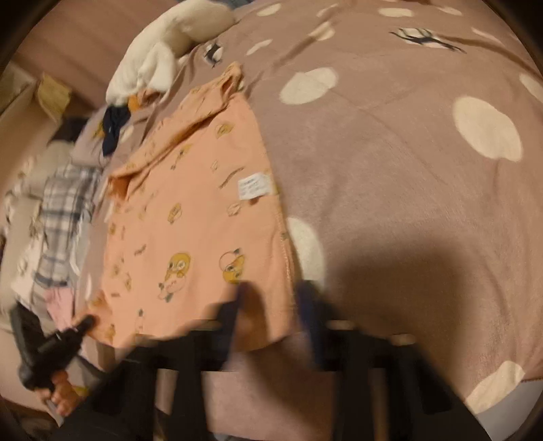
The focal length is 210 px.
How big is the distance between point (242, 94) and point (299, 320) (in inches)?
9.57

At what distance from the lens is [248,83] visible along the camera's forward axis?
0.242 m

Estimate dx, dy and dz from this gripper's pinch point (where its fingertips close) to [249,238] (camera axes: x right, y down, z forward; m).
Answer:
(-0.014, -0.033, 0.001)

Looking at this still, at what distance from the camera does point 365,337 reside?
2.58 inches

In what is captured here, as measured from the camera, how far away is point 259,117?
0.187 m

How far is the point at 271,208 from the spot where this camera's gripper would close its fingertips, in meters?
0.052

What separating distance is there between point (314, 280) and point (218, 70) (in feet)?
1.609

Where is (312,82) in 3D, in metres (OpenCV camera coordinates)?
(0.041, -0.151, 0.166)

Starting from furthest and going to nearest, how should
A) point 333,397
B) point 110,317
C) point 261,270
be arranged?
1. point 110,317
2. point 261,270
3. point 333,397

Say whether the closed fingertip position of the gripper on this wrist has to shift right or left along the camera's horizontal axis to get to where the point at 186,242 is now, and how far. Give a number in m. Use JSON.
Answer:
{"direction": "left", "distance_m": 0.073}

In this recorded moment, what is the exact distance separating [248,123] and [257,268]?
14.5cm

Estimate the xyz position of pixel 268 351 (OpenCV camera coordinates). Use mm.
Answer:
(-2, 65, 104)

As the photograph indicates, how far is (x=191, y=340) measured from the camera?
6.9cm

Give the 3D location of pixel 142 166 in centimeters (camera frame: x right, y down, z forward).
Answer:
(-22.0, -11.6, 29.8)

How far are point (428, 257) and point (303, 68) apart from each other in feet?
0.762

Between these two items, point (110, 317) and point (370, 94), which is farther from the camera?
point (110, 317)

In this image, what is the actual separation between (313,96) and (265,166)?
8.6 centimetres

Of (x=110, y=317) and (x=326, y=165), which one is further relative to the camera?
(x=110, y=317)

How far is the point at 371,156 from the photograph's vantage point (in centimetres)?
11.1

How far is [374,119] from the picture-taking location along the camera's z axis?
0.386 ft

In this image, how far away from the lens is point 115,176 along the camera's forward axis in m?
0.306

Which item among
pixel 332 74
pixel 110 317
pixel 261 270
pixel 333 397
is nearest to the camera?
pixel 333 397

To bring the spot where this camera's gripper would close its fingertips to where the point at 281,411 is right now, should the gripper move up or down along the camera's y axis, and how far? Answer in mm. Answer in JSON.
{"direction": "down", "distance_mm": 62}

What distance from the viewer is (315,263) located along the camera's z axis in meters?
0.108

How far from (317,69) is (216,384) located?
0.298 metres

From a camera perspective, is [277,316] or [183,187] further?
[183,187]

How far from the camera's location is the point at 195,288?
142 millimetres
